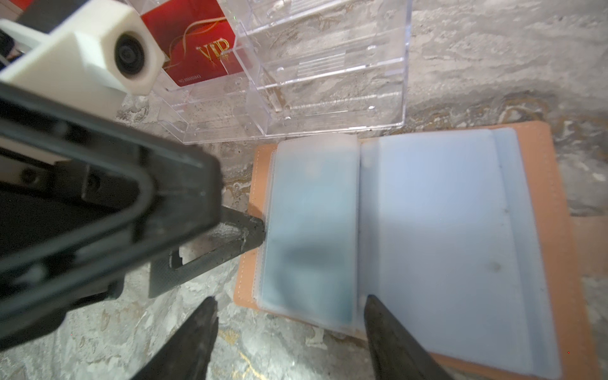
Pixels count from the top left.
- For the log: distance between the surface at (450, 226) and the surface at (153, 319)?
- Roughly 21.9 centimetres
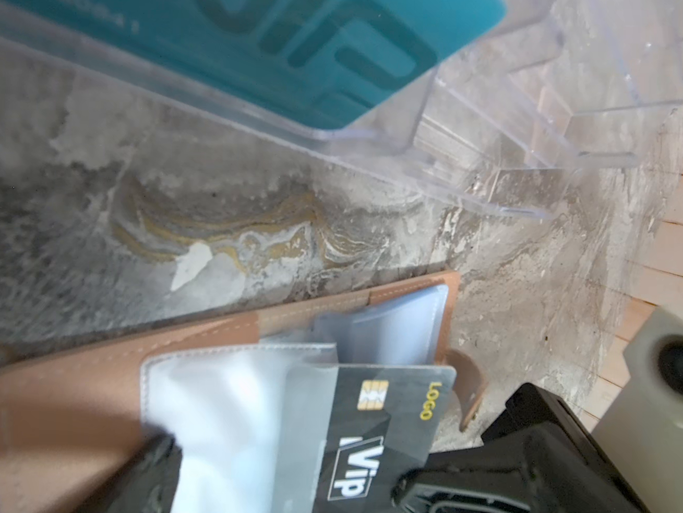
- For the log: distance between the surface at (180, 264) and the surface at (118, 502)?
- Roughly 4.7 centimetres
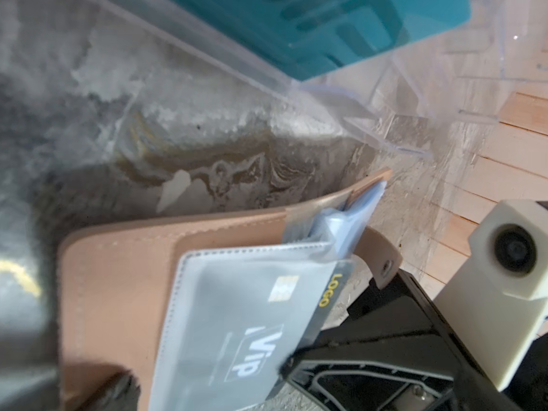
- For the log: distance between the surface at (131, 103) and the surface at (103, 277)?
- Roughly 3.9 centimetres
